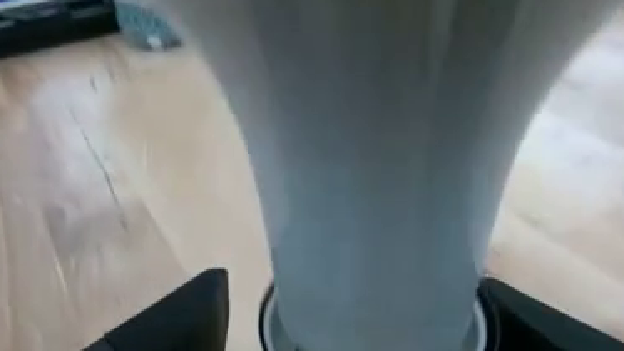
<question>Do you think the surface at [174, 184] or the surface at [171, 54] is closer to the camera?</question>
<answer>surface at [174, 184]</answer>
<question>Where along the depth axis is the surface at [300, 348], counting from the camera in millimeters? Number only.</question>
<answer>81</answer>
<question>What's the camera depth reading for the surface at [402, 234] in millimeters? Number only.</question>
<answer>62</answer>
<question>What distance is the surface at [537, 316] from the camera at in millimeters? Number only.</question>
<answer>85</answer>
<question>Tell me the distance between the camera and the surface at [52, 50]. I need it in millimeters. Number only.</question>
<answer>430</answer>
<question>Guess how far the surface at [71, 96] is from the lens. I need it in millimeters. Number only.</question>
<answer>360</answer>
